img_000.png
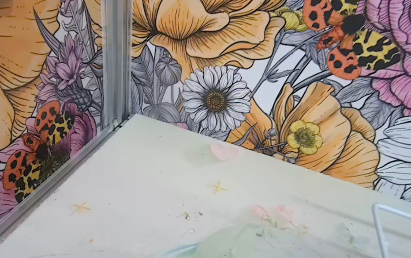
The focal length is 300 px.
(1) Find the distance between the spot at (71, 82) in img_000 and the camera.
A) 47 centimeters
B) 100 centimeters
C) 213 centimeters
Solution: A
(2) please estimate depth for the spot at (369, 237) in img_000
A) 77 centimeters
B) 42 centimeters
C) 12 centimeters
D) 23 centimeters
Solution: B
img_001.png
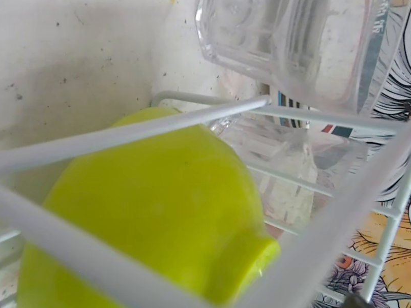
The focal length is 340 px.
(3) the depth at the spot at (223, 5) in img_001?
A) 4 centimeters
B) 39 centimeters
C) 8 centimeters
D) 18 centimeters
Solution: D
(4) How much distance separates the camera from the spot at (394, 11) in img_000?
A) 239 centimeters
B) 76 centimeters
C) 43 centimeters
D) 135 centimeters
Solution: C
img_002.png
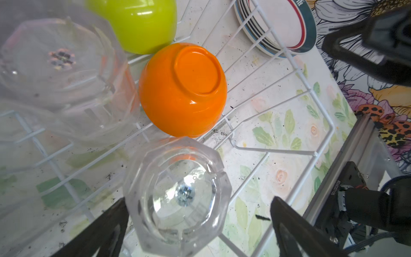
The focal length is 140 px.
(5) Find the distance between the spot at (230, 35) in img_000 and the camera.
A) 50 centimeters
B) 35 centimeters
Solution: A
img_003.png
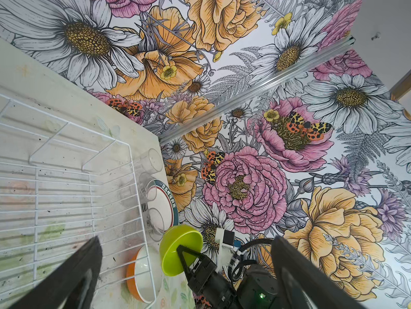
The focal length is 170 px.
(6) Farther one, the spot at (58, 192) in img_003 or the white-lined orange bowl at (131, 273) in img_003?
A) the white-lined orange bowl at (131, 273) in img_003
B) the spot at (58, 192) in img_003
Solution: A
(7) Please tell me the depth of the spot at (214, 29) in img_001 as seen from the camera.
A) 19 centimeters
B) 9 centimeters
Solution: A
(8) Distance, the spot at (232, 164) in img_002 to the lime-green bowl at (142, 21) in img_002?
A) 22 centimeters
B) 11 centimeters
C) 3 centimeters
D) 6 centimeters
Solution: A
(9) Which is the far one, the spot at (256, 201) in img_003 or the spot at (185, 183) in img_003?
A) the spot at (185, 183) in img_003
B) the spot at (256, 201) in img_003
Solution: A
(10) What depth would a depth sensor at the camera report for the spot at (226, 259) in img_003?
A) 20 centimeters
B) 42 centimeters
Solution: B
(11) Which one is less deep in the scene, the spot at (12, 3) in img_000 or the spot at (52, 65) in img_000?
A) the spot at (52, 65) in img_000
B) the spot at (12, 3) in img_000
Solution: B
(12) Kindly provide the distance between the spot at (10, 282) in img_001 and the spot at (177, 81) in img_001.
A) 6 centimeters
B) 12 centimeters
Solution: B
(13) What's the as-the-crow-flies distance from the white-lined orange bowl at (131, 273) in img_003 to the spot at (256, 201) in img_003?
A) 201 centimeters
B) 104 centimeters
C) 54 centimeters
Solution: C
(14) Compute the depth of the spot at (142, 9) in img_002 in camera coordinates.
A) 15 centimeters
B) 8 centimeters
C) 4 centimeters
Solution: A
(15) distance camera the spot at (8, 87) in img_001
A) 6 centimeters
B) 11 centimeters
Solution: B
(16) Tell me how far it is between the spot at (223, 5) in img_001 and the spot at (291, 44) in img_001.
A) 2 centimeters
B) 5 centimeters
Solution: B
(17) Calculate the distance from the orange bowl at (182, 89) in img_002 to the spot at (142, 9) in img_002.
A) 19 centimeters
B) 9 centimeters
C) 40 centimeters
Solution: B
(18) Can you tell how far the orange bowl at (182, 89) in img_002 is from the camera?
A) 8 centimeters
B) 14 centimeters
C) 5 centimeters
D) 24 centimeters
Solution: B
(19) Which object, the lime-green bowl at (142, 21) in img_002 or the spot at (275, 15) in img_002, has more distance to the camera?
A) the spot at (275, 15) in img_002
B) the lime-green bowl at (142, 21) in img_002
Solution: A
